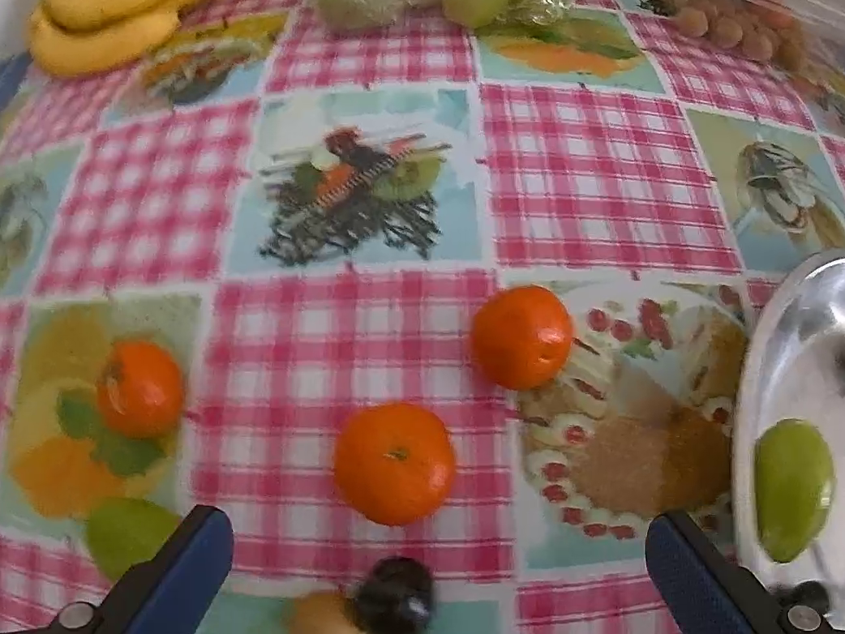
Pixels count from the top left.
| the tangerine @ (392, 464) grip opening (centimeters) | 4 |
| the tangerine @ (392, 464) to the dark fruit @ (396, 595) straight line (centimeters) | 4 |
